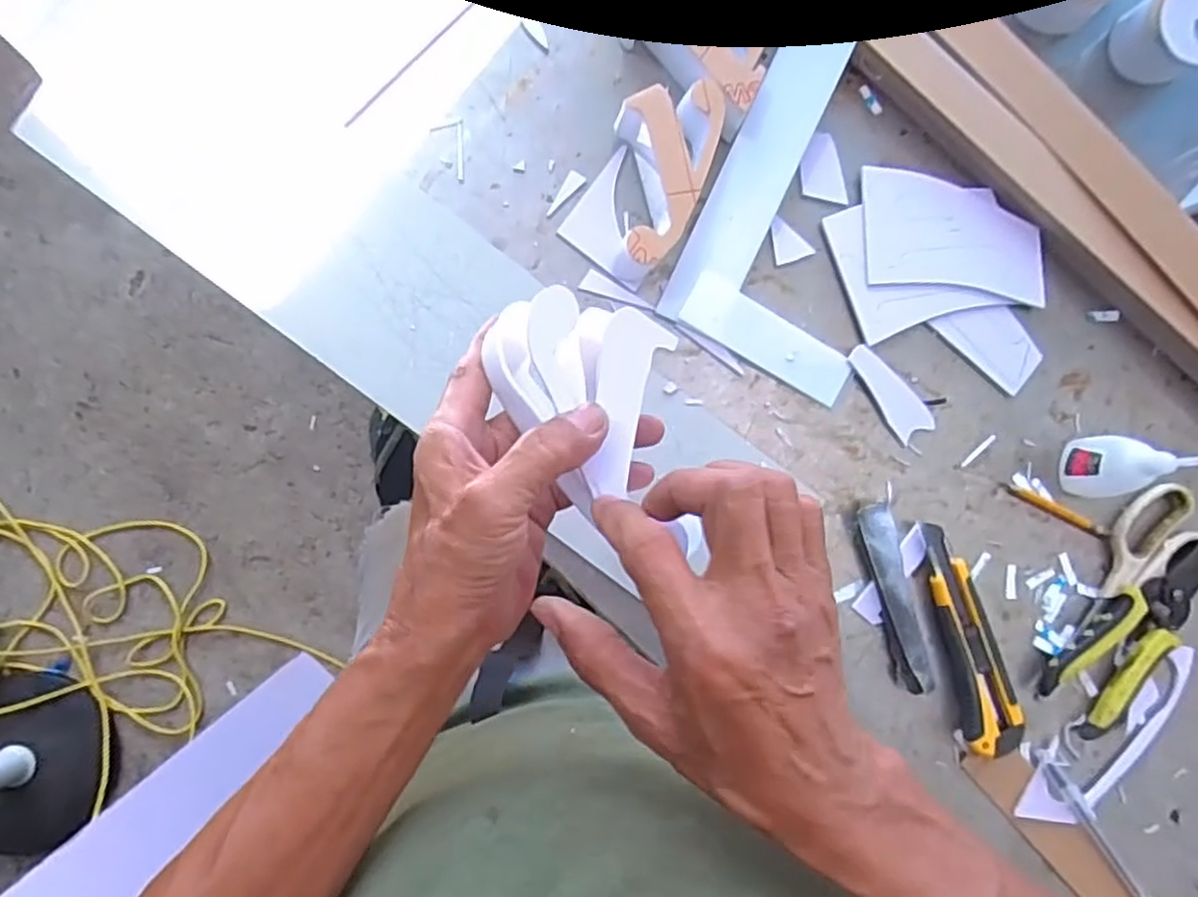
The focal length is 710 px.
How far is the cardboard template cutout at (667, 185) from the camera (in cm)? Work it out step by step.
Opposite edges: (641, 90), (657, 265)
Real size across the view ≈ 12.4 cm
Size in pixels = √((657 − 641)² + (265 − 90)²) = 176 px
Distance from the camera = focal length × real size ÷ size in pixels = 710 × 12.4 ÷ 176 = 50.0 cm
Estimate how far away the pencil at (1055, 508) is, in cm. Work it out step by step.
Opposite edges: (1004, 484), (1107, 535)
Real size across the view ≈ 8.6 cm
Size in pixels = √((1107 − 1004)² + (535 − 484)²) = 115 px
Distance from the camera = focal length × real size ÷ size in pixels = 710 × 8.6 ÷ 115 = 53.1 cm
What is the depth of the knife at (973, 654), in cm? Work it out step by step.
Opposite edges: (939, 526), (994, 757)
Real size across the view ≈ 17.1 cm
Size in pixels = √((994 − 939)² + (757 − 526)²) = 237 px
Distance from the camera = focal length × real size ÷ size in pixels = 710 × 17.1 ÷ 237 = 51.2 cm
